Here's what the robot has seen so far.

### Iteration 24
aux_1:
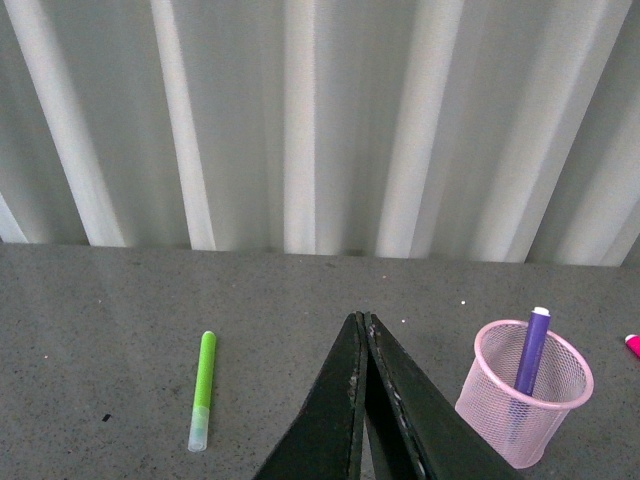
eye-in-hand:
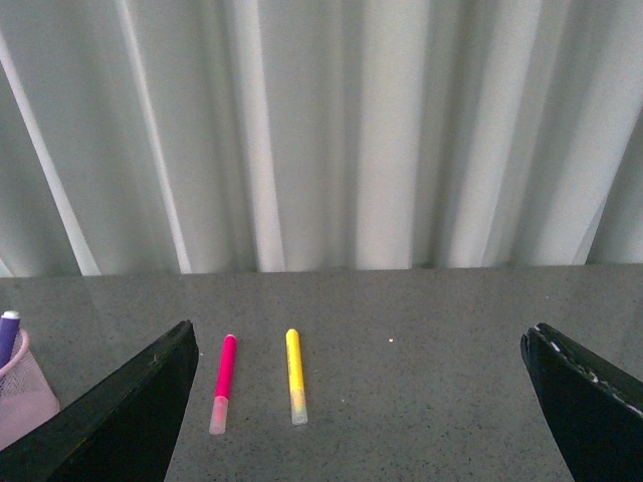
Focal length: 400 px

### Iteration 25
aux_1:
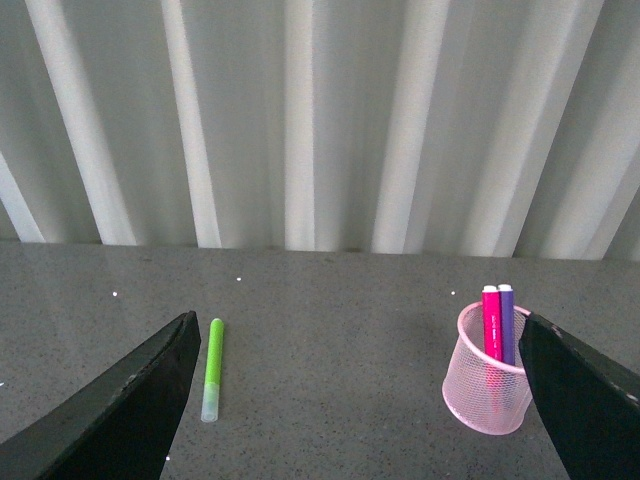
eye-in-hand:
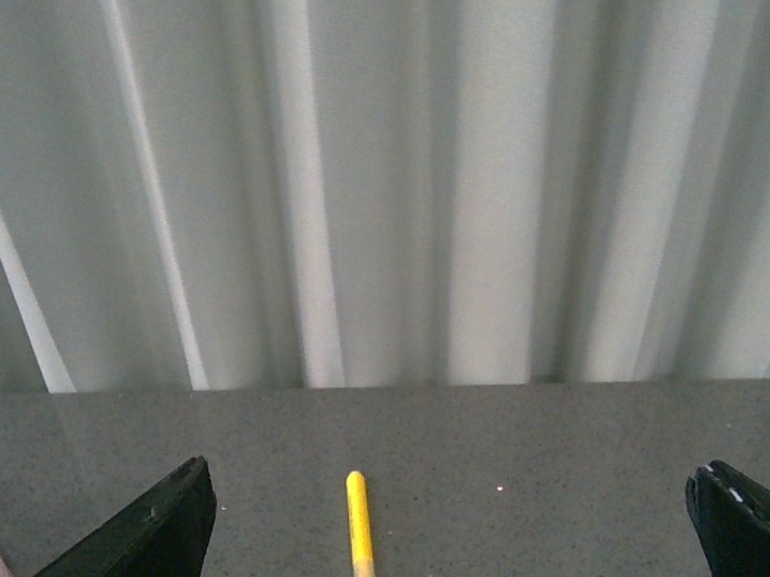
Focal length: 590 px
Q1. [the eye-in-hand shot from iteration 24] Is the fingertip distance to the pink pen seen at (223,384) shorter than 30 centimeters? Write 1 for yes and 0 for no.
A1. 0

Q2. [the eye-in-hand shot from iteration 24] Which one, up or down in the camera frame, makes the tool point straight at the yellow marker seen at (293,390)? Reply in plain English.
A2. In image space, the end effector points at the yellow marker seen at (293,390) after moving down.

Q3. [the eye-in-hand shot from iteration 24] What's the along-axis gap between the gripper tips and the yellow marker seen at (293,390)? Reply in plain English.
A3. Projected onto the approach axis, the distance from the fingertips to the yellow marker seen at (293,390) comes to 22.5 centimeters.

